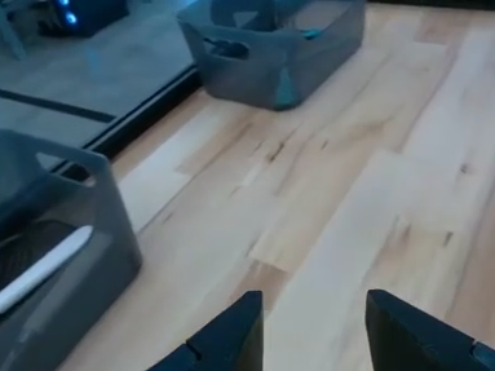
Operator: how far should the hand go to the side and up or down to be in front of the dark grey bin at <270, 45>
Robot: It needs 1.7 cm left and 8.8 cm up.
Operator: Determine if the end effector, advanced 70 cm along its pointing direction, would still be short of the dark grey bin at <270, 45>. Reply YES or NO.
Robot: NO.
